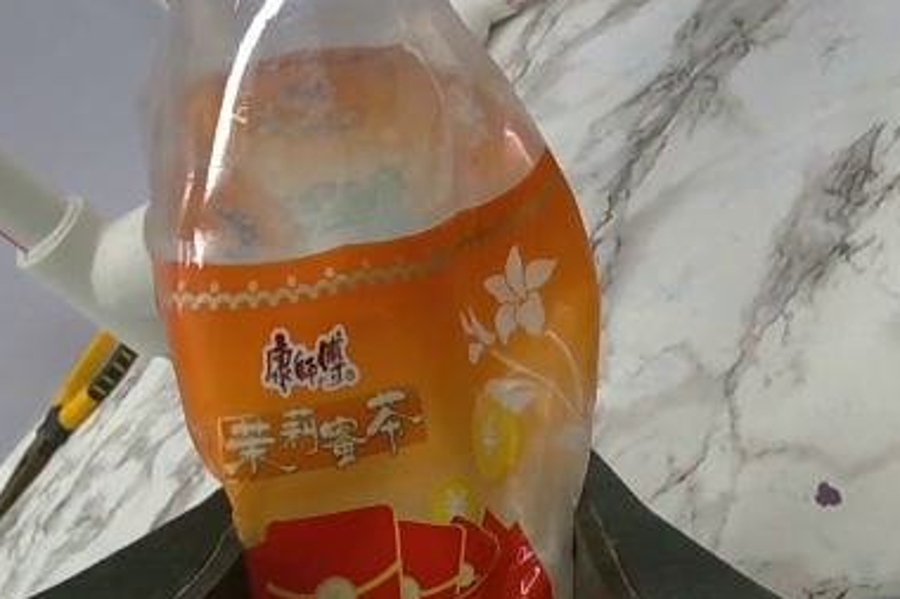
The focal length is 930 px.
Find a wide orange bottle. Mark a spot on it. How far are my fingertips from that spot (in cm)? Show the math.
Where the fingertips would meet: pixel (434, 451), depth ≈ 14.9 cm
Wide orange bottle: pixel (365, 233), depth ≈ 10.1 cm
Forward = object depth - fingertip depth = 10.1 - 14.9 = -4.8 cm
Right of the fingertips ≈ -0.5 cm
Down from the fingertips ≈ -3.0 cm
Straight-line distance = sqrt(forward^2 + right^2 + down^2) = sqrt((-4.8)^2 + (-0.5)^2 + (-3.0)^2) = 5.7 cm
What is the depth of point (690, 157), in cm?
43.9
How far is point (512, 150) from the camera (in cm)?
11.7
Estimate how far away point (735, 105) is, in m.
0.444
